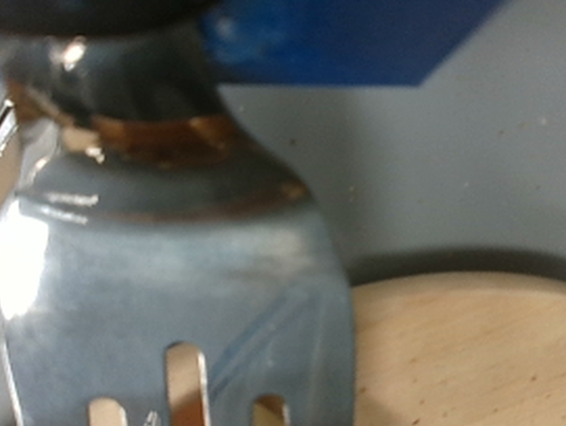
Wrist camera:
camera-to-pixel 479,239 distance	13.9 cm
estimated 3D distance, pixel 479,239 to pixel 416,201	1.7 cm
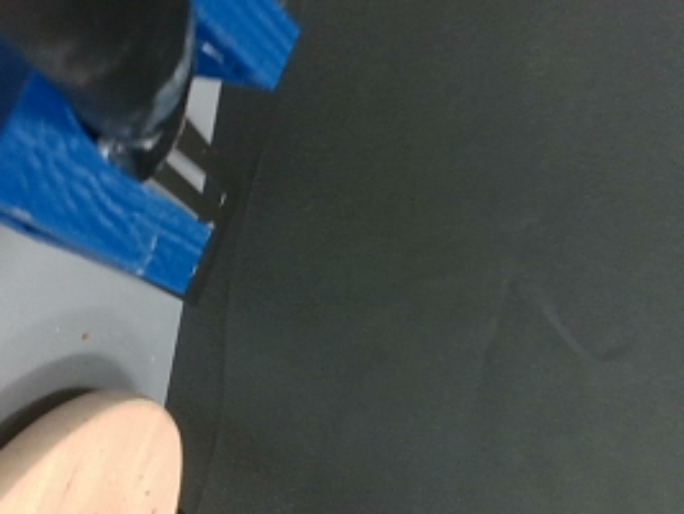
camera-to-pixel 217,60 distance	13.2 cm
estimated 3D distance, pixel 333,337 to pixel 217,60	26.4 cm
